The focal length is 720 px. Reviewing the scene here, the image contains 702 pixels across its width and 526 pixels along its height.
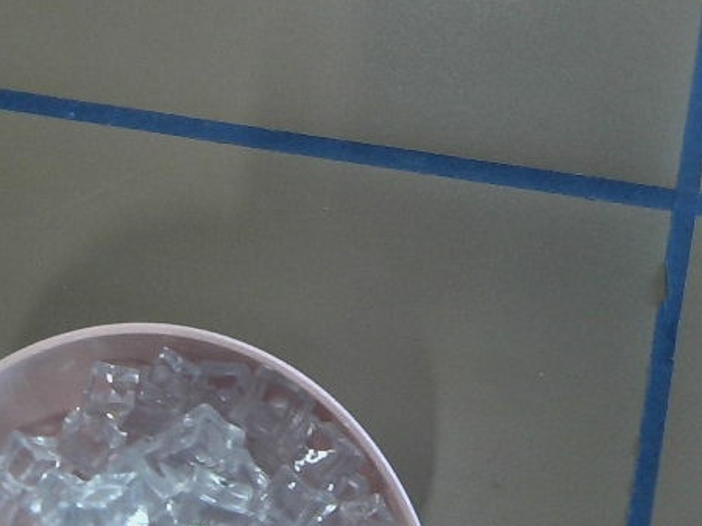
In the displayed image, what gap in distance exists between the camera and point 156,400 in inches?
11.66

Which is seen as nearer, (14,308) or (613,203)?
(613,203)

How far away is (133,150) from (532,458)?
0.777 ft

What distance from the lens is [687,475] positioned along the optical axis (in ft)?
1.073

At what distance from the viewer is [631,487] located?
1.079 ft

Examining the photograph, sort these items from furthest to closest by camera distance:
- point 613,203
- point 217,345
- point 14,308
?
1. point 14,308
2. point 613,203
3. point 217,345

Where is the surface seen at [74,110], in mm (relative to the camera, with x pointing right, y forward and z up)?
(-137, 351, 76)

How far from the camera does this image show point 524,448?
332 millimetres

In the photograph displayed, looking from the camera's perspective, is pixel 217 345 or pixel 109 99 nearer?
pixel 217 345

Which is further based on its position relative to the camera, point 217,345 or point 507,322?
point 507,322

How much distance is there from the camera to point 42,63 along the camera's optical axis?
0.352 meters

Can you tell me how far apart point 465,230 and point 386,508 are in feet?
0.418

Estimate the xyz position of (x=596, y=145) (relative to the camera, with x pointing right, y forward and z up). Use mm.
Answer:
(113, 331, 54)

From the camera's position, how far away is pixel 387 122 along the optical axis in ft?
1.111

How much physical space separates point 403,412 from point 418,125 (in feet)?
0.439

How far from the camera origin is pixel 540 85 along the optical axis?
333 millimetres

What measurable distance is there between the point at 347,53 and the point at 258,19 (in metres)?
0.047

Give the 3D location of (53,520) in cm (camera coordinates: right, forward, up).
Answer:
(-11.8, 28.9, -10.2)

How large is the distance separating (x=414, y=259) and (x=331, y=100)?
0.085 m

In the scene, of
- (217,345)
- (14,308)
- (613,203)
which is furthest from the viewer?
(14,308)

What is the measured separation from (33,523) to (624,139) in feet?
0.999

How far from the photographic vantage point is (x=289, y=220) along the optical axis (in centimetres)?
34.2

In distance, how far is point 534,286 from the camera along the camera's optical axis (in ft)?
1.092
